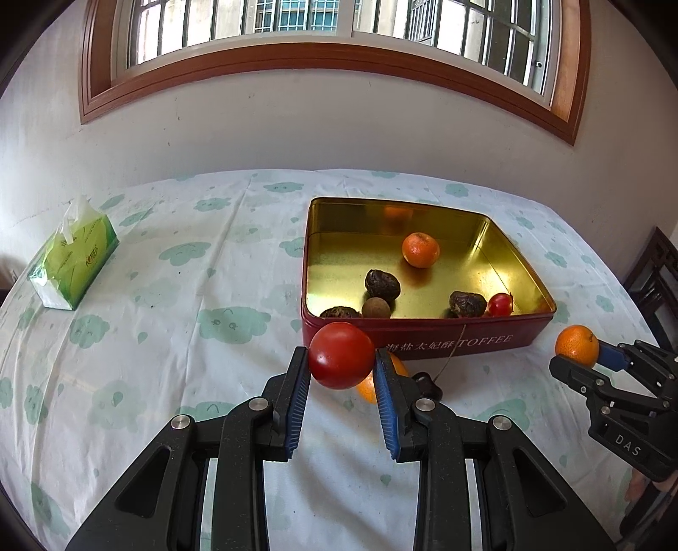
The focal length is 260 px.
Between the spot at x=177, y=212 and the spot at x=207, y=246, the object deeper in the scene is the spot at x=177, y=212.
Measured from the camera, the spot at x=430, y=91 is 468mm away.
Of the spot at x=426, y=122 and the spot at x=312, y=365, the shallower in depth is the spot at x=312, y=365.
Of the spot at x=298, y=251 and the spot at x=384, y=116, the camera is closer to the spot at x=298, y=251.
The estimated distance from the spot at x=207, y=246 to the spot at x=384, y=116 is 497mm.
Measured point to point, the spot at x=312, y=365 and the spot at x=177, y=212 are 372mm apart.
